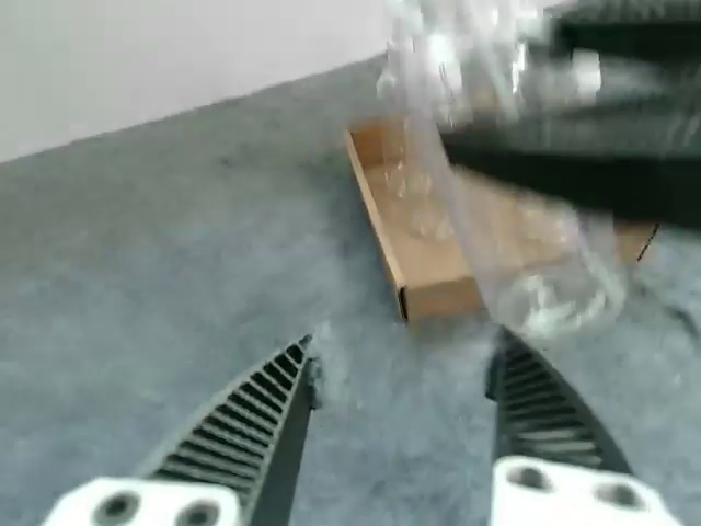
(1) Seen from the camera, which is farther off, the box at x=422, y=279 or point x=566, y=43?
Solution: the box at x=422, y=279
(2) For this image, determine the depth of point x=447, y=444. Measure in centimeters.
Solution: 25 cm
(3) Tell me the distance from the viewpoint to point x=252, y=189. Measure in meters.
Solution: 0.38 m
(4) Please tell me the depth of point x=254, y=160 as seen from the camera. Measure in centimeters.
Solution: 39 cm
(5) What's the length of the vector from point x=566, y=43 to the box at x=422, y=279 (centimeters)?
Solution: 16 cm
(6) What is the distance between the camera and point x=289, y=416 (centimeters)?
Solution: 10 cm
